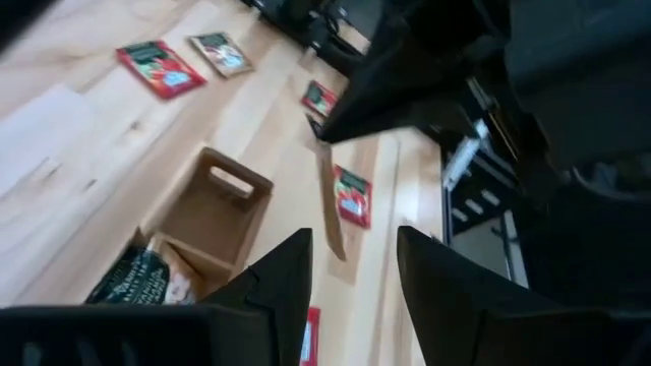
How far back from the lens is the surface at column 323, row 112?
Looks like 19.5 inches.
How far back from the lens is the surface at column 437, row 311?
Looks like 3.0 inches.
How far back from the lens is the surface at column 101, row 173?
Looks like 11.1 inches.
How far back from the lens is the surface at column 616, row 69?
Looks like 3.2 inches.
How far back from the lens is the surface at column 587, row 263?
Looks like 72.6 inches.
